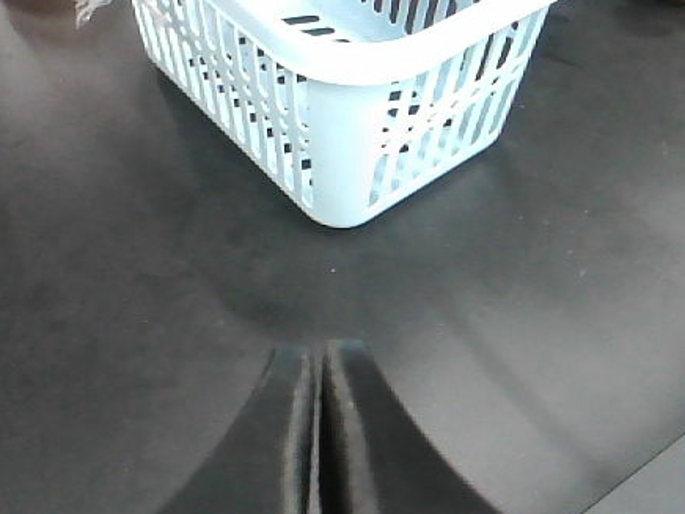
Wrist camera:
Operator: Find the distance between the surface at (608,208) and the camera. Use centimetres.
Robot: Close to 47.7 centimetres.
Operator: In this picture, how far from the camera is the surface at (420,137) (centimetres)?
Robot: 41.5 centimetres from the camera.
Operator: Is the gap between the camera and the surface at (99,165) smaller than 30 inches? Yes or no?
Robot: yes
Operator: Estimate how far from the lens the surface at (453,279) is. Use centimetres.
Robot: The surface at (453,279) sits about 44.0 centimetres away.
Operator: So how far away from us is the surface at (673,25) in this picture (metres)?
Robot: That's 0.592 metres.
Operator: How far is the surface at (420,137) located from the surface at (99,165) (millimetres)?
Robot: About 206 millimetres apart.
